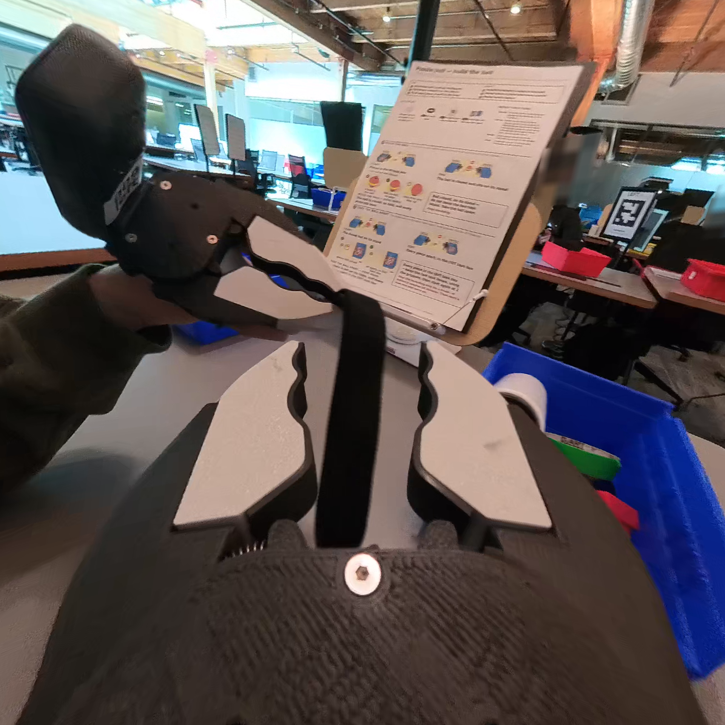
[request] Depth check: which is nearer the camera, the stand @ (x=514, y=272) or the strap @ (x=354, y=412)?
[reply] The strap.
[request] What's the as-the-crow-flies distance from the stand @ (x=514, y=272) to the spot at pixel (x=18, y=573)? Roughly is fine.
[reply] 60 centimeters.
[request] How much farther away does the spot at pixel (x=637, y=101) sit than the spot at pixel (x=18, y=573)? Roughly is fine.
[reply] 468 centimeters.
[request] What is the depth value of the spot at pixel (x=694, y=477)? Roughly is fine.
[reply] 28 centimeters.
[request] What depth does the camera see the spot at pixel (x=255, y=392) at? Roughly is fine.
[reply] 10 centimeters.
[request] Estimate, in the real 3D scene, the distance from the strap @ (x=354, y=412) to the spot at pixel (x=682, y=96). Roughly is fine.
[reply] 777 centimeters.
